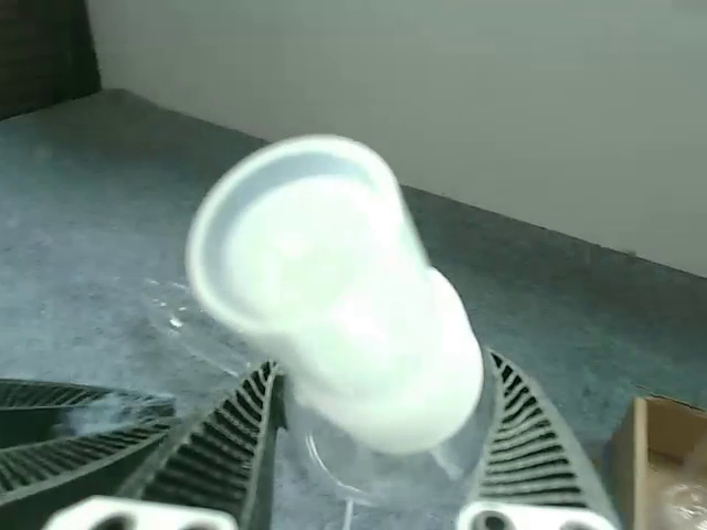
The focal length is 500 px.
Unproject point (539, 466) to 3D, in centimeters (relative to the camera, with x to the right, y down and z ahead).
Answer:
(3.0, 3.5, 8.7)

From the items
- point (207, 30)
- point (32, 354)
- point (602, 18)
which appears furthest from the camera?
point (207, 30)

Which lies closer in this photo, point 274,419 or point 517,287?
point 274,419

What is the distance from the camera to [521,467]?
8.7cm

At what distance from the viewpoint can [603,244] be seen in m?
0.454

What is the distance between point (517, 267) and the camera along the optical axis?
16.79 inches

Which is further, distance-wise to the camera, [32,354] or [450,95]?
[450,95]

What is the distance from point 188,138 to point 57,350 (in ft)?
1.104

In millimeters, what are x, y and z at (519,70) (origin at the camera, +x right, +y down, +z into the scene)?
(128, -162, 415)

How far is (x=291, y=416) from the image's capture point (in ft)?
0.361

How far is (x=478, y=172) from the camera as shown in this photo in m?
0.480

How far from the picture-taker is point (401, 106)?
0.487 meters

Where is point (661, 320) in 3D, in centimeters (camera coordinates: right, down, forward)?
(22.6, 4.2, 38.2)

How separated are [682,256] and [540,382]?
199mm

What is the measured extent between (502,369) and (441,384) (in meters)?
0.024

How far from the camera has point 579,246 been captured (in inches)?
17.87

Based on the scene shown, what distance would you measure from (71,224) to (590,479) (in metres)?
0.476

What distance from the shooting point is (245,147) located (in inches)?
22.96

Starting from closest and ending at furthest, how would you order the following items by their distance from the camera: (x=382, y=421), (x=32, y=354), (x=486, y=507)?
1. (x=486, y=507)
2. (x=382, y=421)
3. (x=32, y=354)

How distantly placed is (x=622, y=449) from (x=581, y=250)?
221 millimetres

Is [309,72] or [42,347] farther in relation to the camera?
[309,72]

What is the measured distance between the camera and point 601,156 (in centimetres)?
41.5

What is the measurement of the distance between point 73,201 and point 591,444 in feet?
1.567
